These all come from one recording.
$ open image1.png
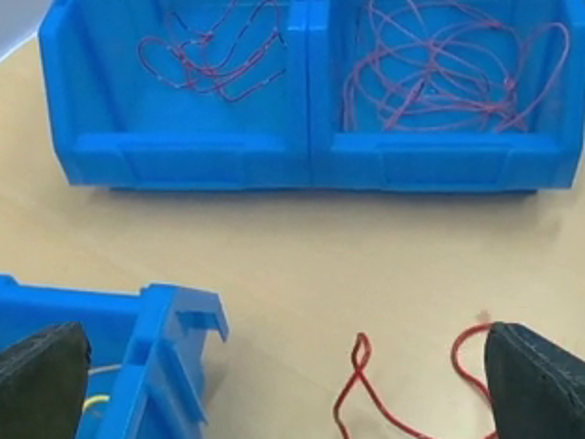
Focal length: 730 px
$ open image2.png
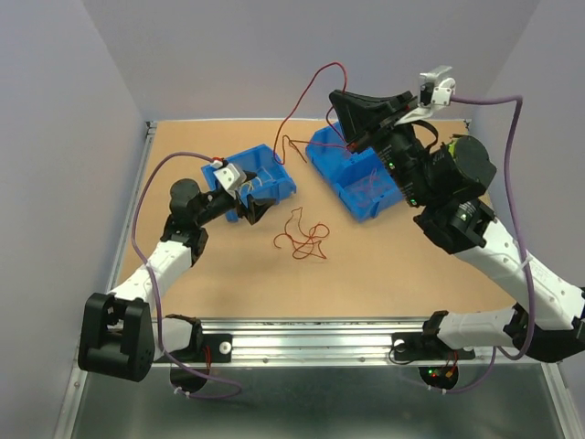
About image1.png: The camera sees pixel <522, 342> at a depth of 0.13m.
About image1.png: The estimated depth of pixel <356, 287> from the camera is 0.42m.
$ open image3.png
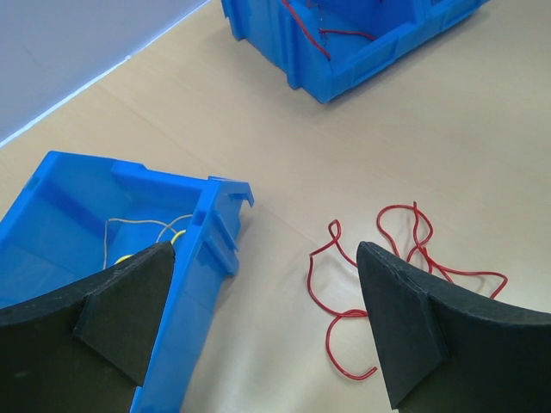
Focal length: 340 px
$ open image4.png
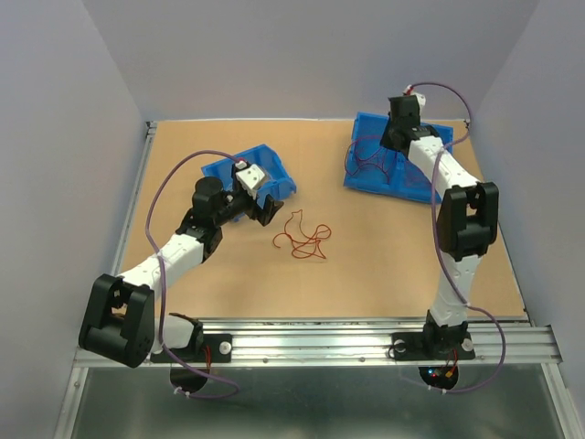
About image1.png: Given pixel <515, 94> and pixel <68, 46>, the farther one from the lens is pixel <515, 94>.
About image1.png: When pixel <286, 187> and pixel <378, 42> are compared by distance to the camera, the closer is pixel <286, 187>.
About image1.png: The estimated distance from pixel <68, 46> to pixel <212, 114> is 0.12m.
